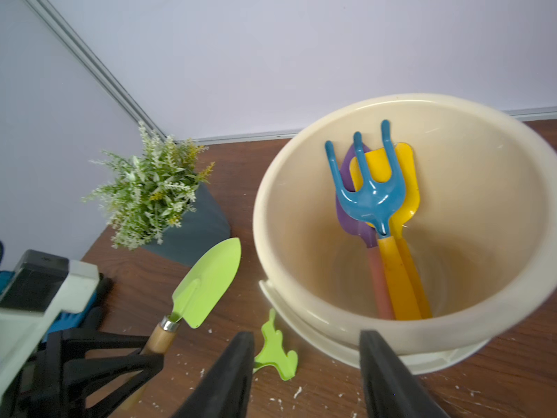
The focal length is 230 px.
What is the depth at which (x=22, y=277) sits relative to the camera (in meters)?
0.181

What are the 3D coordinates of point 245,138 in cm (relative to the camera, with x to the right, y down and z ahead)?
(-8.5, -18.0, 65.2)

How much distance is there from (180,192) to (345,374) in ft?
1.007

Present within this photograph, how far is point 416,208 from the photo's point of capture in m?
0.221

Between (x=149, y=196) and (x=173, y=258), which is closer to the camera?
(x=149, y=196)

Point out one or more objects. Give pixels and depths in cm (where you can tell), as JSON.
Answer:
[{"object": "purple trowel", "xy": [346, 217]}, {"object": "yellow trowel", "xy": [406, 181], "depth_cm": 22.4}, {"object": "blue fork", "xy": [366, 195], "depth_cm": 21.6}]

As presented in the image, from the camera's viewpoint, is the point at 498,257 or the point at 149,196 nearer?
the point at 498,257

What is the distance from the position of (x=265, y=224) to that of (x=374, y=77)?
37.9cm

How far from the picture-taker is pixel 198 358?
0.350 m

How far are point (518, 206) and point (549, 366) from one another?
190 millimetres

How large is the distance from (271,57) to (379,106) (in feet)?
1.058

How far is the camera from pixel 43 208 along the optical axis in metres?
0.570

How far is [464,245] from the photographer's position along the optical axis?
0.216 meters

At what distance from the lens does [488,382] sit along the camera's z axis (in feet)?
0.724

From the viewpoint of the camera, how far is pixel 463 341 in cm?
11.0

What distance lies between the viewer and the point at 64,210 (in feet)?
1.978

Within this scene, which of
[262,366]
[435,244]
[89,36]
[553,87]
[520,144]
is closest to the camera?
[520,144]

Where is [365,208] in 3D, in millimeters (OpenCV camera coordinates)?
(84, 0, 217)
